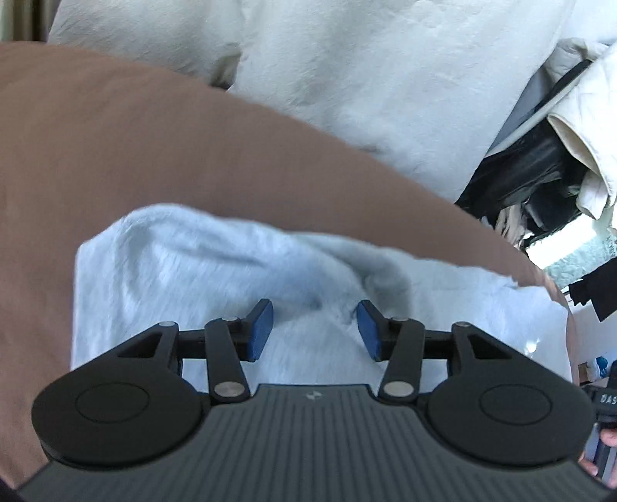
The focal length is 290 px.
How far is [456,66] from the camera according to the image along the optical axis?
0.288 meters

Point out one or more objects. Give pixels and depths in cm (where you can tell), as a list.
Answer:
- blue shirt (247, 266)
- white pillow (347, 77): 30.2 cm
- brown sheet (154, 154): 16.7 cm

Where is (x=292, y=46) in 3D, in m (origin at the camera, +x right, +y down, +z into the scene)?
(-0.023, -0.229, 0.254)

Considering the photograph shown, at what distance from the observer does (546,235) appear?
0.650m

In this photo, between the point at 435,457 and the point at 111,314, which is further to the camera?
the point at 111,314

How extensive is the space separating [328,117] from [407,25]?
0.165 metres

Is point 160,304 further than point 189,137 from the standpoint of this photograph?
No

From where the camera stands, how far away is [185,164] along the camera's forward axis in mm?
176

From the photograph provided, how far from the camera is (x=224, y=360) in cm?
7.8

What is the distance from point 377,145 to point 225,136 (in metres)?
0.247

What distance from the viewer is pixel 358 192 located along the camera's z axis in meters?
0.248

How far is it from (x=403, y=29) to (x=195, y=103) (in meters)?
0.259

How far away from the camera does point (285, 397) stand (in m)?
0.062

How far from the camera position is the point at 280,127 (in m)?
0.239

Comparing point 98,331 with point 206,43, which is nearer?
point 98,331

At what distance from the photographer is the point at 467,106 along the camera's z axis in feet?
1.094

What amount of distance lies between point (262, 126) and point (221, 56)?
0.508 ft

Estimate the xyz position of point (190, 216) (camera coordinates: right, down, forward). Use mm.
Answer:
(-66, -21, 143)
